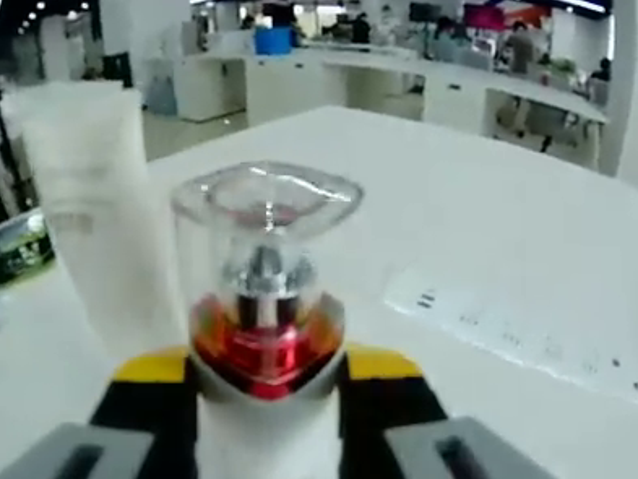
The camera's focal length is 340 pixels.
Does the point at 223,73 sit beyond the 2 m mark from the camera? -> yes
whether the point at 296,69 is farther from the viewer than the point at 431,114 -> yes
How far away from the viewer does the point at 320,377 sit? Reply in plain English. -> 0.09 m or so.
